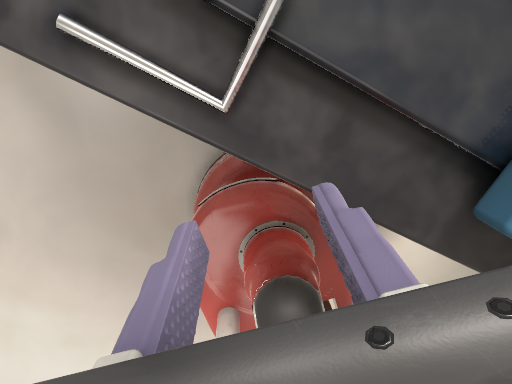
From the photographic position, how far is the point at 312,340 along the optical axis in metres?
0.058

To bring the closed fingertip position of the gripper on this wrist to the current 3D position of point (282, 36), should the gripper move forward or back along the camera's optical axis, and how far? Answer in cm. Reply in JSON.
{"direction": "forward", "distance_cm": 2.4}

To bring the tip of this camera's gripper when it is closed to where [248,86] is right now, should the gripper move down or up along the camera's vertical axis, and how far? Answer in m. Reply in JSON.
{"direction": "up", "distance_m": 0.080}

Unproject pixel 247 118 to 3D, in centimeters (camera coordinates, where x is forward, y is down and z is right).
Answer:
(20.5, -4.8, -0.5)

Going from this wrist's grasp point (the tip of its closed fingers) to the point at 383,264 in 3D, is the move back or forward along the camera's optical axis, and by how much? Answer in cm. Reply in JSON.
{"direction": "back", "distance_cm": 6.5}

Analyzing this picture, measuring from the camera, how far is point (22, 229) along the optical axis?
1.061 m

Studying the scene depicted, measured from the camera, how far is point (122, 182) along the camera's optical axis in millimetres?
1022

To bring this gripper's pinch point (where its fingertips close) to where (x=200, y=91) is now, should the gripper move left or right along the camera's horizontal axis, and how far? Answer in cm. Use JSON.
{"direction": "left", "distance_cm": 3.4}

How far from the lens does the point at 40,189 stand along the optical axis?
1.015 m

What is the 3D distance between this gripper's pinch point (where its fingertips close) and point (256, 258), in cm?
45.1

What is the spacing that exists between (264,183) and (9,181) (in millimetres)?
871

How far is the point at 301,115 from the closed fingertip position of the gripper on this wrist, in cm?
8.8

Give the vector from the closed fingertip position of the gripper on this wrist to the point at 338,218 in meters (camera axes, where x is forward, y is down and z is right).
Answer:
(-0.039, -0.004, 0.028)

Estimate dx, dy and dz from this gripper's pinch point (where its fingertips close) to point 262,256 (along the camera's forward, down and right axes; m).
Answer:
(0.436, 0.106, 0.011)

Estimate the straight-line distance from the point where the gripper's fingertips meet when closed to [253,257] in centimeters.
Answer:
45.7

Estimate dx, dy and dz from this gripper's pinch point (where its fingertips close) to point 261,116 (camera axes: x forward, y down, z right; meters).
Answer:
(0.053, -0.063, 0.002)

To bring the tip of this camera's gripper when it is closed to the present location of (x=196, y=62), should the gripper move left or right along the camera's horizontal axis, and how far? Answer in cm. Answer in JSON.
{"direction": "left", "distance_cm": 3.7}

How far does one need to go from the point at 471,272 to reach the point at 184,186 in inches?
44.67

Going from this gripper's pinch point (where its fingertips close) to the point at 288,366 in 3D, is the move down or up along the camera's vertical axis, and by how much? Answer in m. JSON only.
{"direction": "down", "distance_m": 0.016}

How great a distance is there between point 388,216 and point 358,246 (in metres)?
0.155
